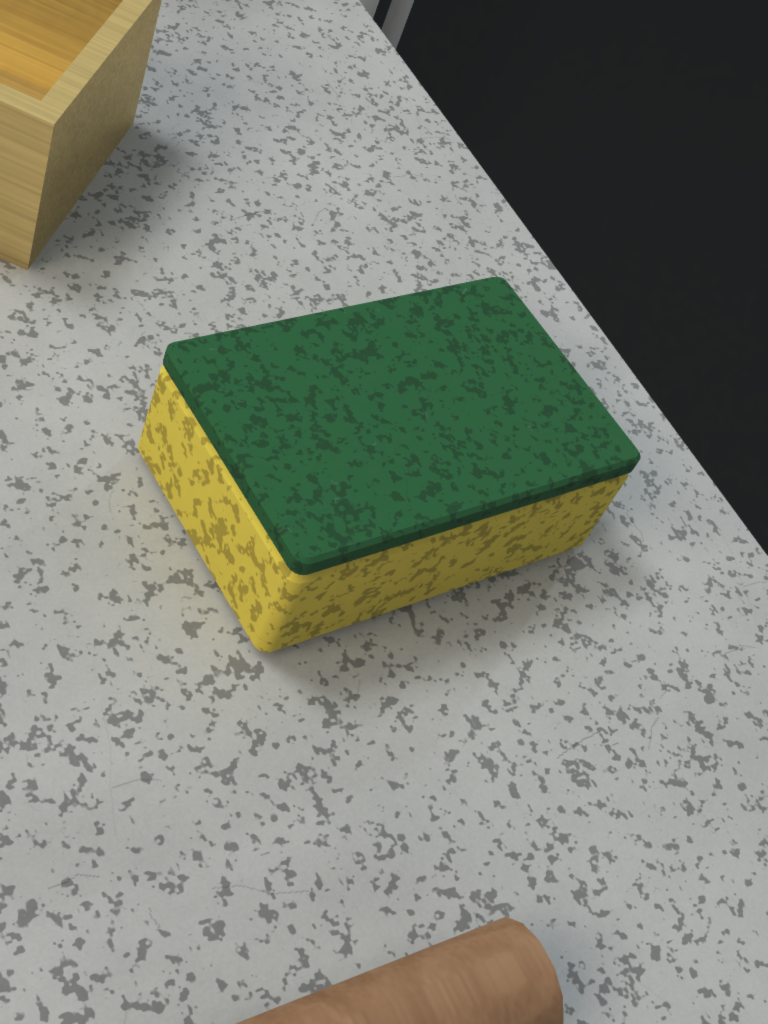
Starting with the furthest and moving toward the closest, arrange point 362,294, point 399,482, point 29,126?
point 362,294 → point 29,126 → point 399,482

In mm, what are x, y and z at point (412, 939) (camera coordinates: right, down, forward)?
(6, 87, 305)

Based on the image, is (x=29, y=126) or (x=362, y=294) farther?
(x=362, y=294)

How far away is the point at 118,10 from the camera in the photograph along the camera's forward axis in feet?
1.279

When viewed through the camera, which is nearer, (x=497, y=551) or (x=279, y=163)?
(x=497, y=551)

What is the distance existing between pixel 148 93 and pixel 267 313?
9.2 cm

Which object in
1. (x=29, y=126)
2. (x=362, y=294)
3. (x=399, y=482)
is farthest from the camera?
(x=362, y=294)

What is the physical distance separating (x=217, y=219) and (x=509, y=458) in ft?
0.422

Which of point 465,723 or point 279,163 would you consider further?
point 279,163

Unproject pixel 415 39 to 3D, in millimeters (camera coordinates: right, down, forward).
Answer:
(45, -669, 2131)

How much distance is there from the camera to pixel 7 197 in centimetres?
37.3

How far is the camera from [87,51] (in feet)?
1.230

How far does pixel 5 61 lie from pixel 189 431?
157mm

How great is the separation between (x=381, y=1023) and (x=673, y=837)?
0.102 metres

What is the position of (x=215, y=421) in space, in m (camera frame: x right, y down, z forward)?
(-0.036, -0.020, 0.326)

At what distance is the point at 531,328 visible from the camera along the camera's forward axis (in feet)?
1.242

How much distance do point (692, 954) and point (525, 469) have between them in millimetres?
113

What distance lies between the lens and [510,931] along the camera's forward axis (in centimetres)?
28.7

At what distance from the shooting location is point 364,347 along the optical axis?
1.165 feet

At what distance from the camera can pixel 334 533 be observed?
31.7cm

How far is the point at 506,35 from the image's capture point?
2.214m

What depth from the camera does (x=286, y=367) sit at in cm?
34.3

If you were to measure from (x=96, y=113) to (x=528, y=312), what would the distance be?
12.3cm
